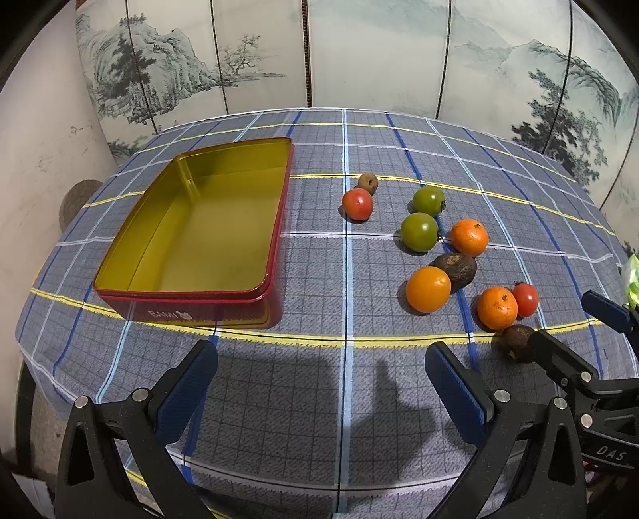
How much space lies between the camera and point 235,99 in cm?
89.1

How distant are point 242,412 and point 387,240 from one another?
197 mm

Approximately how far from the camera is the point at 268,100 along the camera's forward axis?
2.754ft

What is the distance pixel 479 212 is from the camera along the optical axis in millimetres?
263

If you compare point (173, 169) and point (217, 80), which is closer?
point (173, 169)

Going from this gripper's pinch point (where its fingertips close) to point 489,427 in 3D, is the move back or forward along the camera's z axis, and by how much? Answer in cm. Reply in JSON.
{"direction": "back", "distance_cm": 8.2}

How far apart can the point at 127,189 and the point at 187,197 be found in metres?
0.195

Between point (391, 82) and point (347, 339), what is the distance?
908 mm

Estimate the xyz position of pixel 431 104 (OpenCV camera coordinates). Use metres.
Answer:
(0.421, -0.625, 0.700)

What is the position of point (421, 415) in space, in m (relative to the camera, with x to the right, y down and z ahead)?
(0.070, 0.099, 0.136)

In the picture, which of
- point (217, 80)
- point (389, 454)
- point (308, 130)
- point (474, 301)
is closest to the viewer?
point (389, 454)

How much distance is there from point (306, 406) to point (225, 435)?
6.2 cm

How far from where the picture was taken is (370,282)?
0.205m

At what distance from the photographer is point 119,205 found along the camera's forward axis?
311 millimetres

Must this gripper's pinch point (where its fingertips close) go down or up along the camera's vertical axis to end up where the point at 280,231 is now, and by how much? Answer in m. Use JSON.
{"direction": "up", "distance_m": 0.065}

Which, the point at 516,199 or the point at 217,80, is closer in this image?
the point at 516,199

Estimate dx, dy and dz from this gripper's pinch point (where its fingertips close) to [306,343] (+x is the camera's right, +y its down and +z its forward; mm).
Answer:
(-10, 19, 44)

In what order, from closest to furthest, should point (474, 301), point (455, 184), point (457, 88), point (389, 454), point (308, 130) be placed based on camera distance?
point (389, 454), point (474, 301), point (455, 184), point (308, 130), point (457, 88)

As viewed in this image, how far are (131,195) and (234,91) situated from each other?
87.7 cm

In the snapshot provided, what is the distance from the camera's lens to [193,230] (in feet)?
0.831

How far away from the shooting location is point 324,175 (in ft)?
1.006

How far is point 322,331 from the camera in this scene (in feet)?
0.591

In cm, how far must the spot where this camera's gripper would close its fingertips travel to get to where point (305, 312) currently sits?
6.1

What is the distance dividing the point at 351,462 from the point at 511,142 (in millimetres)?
792

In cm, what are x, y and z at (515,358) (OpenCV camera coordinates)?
(15.2, 6.8, 13.6)

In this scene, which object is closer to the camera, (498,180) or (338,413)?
(338,413)

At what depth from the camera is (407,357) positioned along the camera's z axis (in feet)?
0.538
